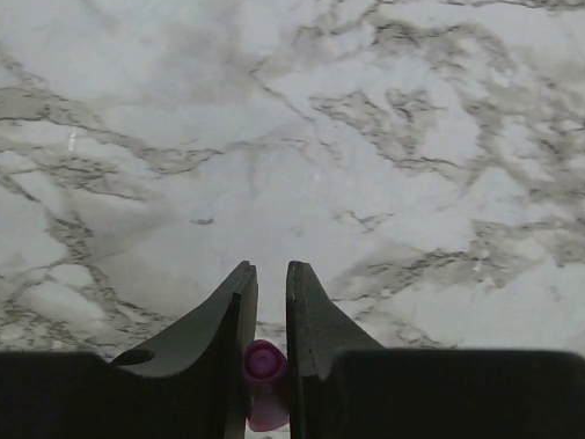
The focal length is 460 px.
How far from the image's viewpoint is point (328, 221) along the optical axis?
233 mm

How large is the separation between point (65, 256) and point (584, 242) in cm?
29.6

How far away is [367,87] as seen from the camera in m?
0.229

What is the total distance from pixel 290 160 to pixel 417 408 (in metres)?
0.196

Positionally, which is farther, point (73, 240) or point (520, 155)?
point (520, 155)

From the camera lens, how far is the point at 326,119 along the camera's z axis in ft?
0.740

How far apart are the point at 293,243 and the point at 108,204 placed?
0.089m

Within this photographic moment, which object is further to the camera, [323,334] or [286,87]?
[286,87]

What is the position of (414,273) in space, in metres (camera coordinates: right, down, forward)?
(0.067, 0.030, 0.251)

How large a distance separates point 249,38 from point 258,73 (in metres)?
0.016

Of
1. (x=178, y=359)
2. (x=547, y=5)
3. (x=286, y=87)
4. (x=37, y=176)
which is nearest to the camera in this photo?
(x=178, y=359)

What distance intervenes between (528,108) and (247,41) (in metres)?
0.166

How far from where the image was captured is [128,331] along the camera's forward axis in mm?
212

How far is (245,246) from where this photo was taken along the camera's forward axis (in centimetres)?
22.2

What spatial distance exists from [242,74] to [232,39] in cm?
1.6

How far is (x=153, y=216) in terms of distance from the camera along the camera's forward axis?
0.684 feet

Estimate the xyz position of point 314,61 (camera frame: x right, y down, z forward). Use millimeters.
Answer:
(11, -77, 220)

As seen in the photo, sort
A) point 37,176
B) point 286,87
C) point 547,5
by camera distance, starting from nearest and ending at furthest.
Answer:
1. point 37,176
2. point 286,87
3. point 547,5

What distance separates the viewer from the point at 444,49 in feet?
0.783

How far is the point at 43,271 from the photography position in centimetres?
19.8

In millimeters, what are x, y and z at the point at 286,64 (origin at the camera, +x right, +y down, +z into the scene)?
(-3, -74, 216)

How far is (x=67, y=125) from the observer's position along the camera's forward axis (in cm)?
19.4

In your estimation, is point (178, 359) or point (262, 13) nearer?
point (178, 359)
